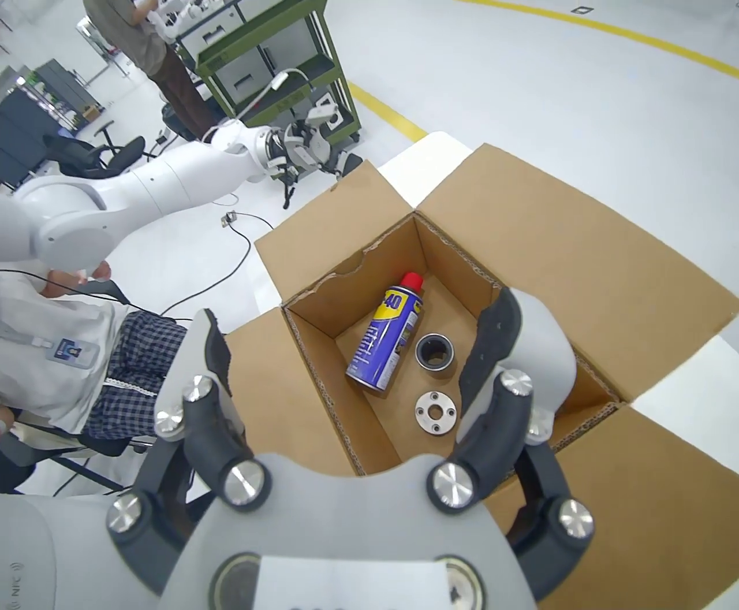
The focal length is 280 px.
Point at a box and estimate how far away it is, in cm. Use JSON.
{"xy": [635, 310], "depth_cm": 21.9}
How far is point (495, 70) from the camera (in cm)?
169.7
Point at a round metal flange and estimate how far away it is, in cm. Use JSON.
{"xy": [440, 426], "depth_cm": 38.3}
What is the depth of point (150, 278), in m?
1.859
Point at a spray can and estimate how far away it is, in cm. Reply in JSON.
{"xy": [376, 359], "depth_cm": 40.1}
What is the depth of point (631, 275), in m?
0.227
